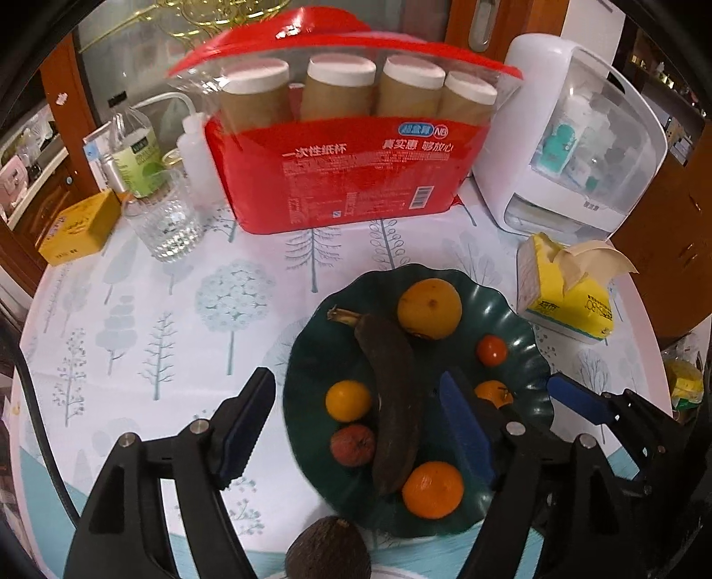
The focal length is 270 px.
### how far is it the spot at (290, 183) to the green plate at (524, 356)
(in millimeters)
Approximately 278 millimeters

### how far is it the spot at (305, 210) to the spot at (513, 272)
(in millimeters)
Approximately 262 millimeters

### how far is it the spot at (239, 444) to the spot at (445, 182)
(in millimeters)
Approximately 313 millimeters

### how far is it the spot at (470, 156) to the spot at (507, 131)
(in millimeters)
Approximately 75 millimeters

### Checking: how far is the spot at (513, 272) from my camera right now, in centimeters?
Approximately 30.3 centimeters

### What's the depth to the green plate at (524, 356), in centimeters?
Approximately 22.5 centimeters

